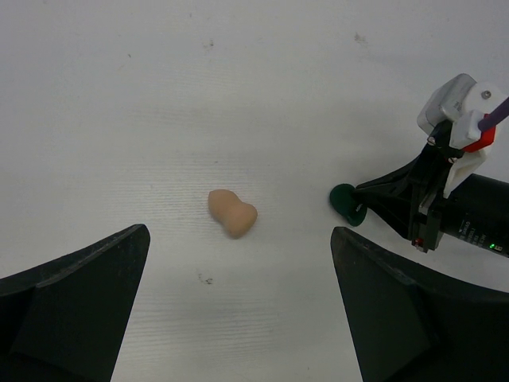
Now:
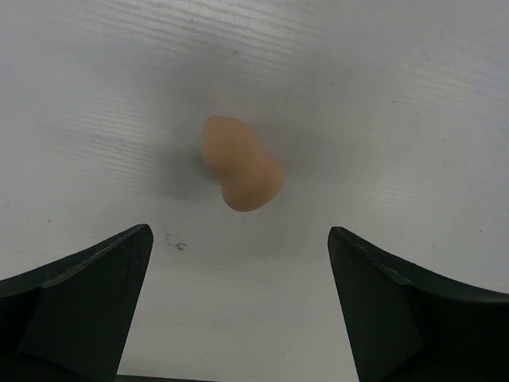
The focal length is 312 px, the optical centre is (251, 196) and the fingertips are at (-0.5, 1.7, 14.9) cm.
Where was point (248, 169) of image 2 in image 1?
[234, 208]
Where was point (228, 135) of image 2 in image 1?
[220, 194]
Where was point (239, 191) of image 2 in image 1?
[233, 221]
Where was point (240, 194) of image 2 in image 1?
[234, 223]
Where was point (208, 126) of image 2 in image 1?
[210, 195]
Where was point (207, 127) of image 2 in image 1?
[209, 195]
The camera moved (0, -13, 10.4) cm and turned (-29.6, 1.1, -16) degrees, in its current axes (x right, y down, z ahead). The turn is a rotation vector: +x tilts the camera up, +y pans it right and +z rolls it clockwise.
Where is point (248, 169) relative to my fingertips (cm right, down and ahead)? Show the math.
Same point in image 1: (234, 208)
Lens distortion: small
Without the rotation = (234, 208) rotated by (29.6, -1.1, 16) degrees = (247, 29)
Disparity in y = 29 - 169 = -140 px
Pixels from centre = 29 - 196 = -167 px
Depth = (focal length * move down - pixels from centre * move ahead) / disparity = (312 * (-13) - (-167) * 10.4) / (-140) = (-4056 - (-1736.8)) / (-140) = -2319.2 / (-140) = 16.6 cm
Right of the camera = (x - centre x) * depth / focal length = (248 - 251) * 16.6 / 312 = -0.2 cm
Down from the camera = (y - centre y) * depth / focal length = (169 - 196) * 16.6 / 312 = -1.4 cm
Offset = (right, down, depth) - fingertips = (-0.2, -1.4, 16.6) - (-0.5, 1.7, 14.9) = (0.3, -3.1, 1.7) cm
Between the fingers? no
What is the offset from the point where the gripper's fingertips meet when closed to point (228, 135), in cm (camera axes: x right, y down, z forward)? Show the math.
Same point in image 1: (220, 194)
Lens distortion: small
Without the rotation = (220, 194) rotated by (29.6, -1.1, 16) degrees = (236, 7)
Disparity in y = 7 - 135 = -128 px
Pixels from centre = 7 - 196 = -189 px
Depth = (focal length * move down - pixels from centre * move ahead) / disparity = (312 * (-13) - (-189) * 10.4) / (-128) = (-4056 - (-1965.6)) / (-128) = -2090.4 / (-128) = 16.3 cm
Right of the camera = (x - centre x) * depth / focal length = (228 - 251) * 16.3 / 312 = -1.2 cm
Down from the camera = (y - centre y) * depth / focal length = (135 - 196) * 16.3 / 312 = -3.2 cm
Offset = (right, down, depth) - fingertips = (-1.2, -3.2, 16.3) - (-0.5, 1.7, 14.9) = (-0.7, -4.9, 1.4) cm
Between the fingers? no
